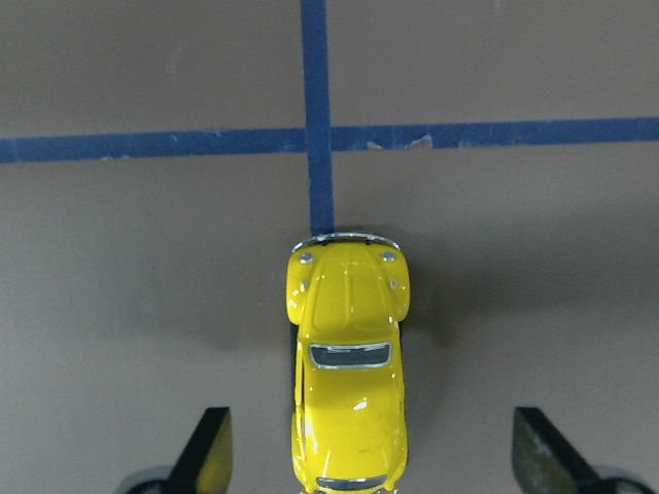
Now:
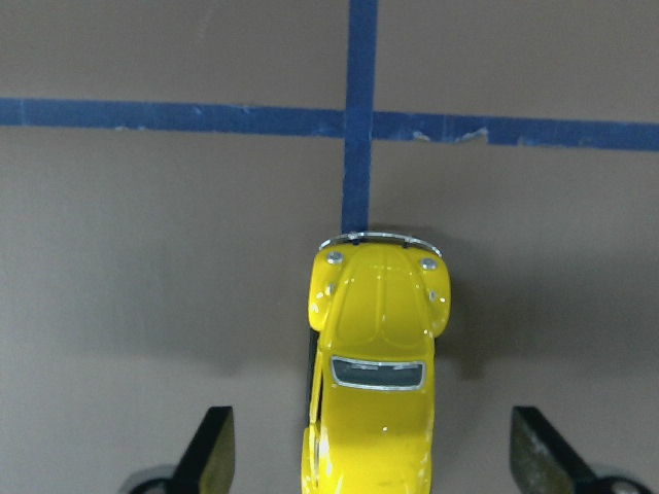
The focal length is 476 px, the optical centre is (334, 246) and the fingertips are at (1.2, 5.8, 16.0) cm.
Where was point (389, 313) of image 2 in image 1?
[357, 303]
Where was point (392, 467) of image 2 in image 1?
[369, 435]
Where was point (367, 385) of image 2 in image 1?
[342, 366]
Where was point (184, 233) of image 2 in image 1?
[170, 247]
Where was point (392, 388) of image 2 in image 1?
[364, 367]
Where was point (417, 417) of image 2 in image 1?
[387, 389]
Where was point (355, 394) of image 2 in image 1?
[332, 374]
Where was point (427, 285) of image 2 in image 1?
[389, 276]
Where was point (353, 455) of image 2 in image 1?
[335, 428]
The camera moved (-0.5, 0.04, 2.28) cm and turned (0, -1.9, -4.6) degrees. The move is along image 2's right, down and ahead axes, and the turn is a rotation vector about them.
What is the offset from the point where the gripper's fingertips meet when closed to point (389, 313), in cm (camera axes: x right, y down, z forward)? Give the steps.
Same point in image 1: (357, 303)
Lens distortion: small
Without the rotation = (357, 303) rotated by (0, 1.9, 4.6) degrees = (368, 305)
Disparity in x = 368 - 389 = -21 px
Pixels from centre = 368 - 334 = 34 px
Depth = (focal length * move right - pixels from centre * move ahead) / disparity = (476 * (-0.5) - 34 * 2.28) / (-21) = (-238 - 77.52) / (-21) = -315.52 / (-21) = 15.0 cm
Right of the camera = (x - centre x) * depth / focal length = (389 - 334) * 15.0 / 476 = 1.7 cm
Down from the camera = (y - centre y) * depth / focal length = (313 - 246) * 15.0 / 476 = 2.1 cm
Offset = (right, down, depth) - fingertips = (1.7, 2.1, 15.0) - (1.2, 5.8, 16.0) = (0.5, -3.7, -1.0) cm
Between the fingers? no
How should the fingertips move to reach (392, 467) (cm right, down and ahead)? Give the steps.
Same point in image 1: (369, 435)
Lens distortion: small
Without the rotation = (369, 435) rotated by (0, 1.9, 4.6) degrees = (370, 438)
Disparity in y = 438 - 467 = -29 px
Pixels from centre = 438 - 246 = 192 px
Depth = (focal length * move down - pixels from centre * move ahead) / disparity = (476 * 0.04 - 192 * 2.28) / (-29) = (19.04 - 437.76) / (-29) = -418.72 / (-29) = 14.4 cm
Right of the camera = (x - centre x) * depth / focal length = (392 - 334) * 14.4 / 476 = 1.8 cm
Down from the camera = (y - centre y) * depth / focal length = (467 - 246) * 14.4 / 476 = 6.7 cm
Offset = (right, down, depth) - fingertips = (1.8, 6.7, 14.4) - (1.2, 5.8, 16.0) = (0.6, 0.9, -1.6) cm
Between the fingers? yes
